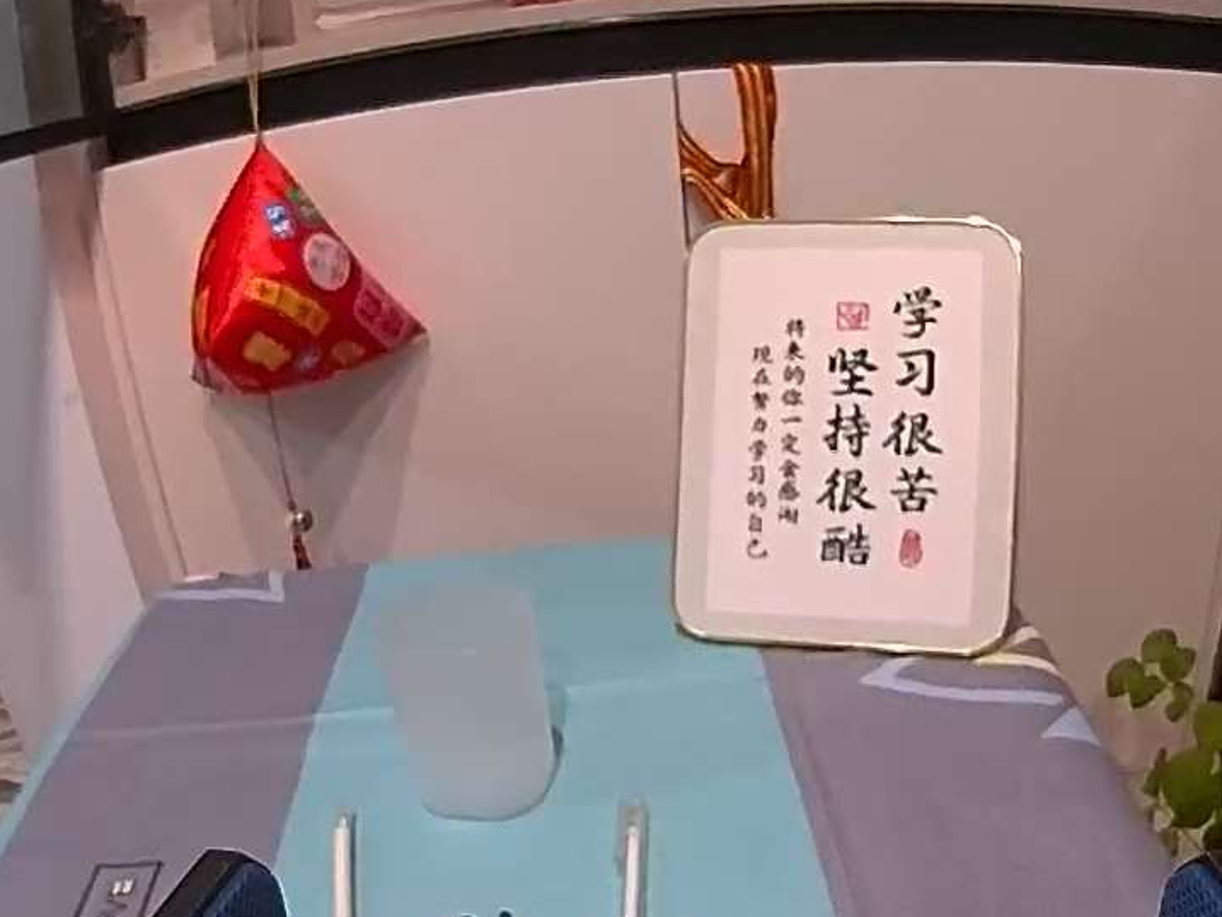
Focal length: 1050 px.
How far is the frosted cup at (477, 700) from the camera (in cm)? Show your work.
Real span ~ 6.8 cm
Edge pixels: (395, 713), (545, 691)
Apparent span = sqrt((545 - 395)**2 + (713 - 691)**2) = 152 px
Depth = focal length * real span / apparent span = 1050 * 6.8 / 152 = 47.0 cm
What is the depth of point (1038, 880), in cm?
41.1
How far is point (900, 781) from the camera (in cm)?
47.8
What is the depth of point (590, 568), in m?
0.686
